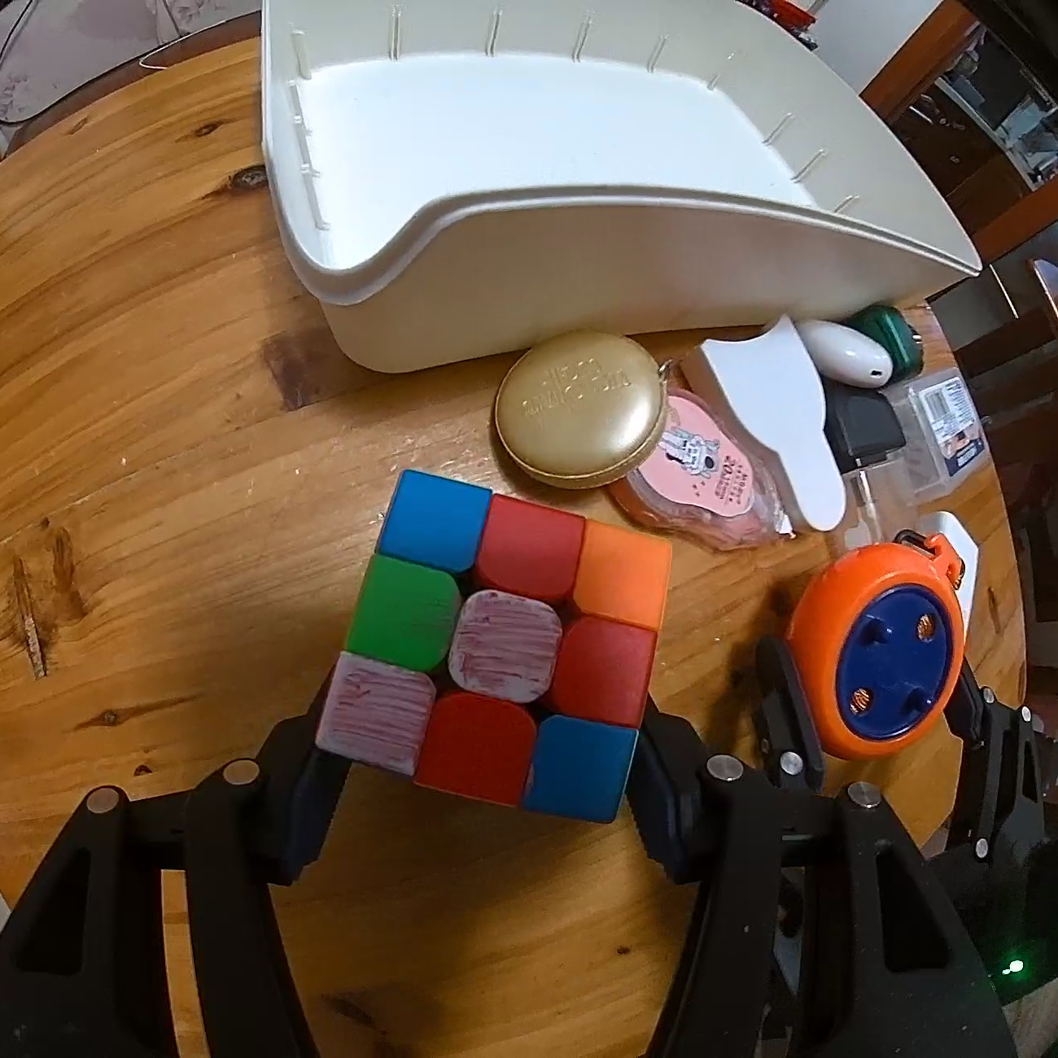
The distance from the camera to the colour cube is 8.5 cm.
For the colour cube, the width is 5.5 cm.
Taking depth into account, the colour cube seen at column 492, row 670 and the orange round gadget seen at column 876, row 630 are 13.9 cm apart.
